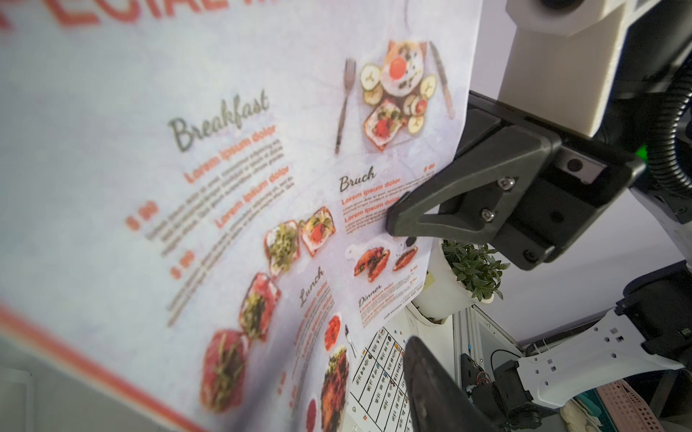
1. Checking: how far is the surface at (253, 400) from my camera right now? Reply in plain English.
About 8.1 centimetres from the camera.
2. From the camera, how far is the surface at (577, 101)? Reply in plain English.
Estimated at 11.5 centimetres.
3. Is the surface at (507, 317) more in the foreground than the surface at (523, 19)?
Nope
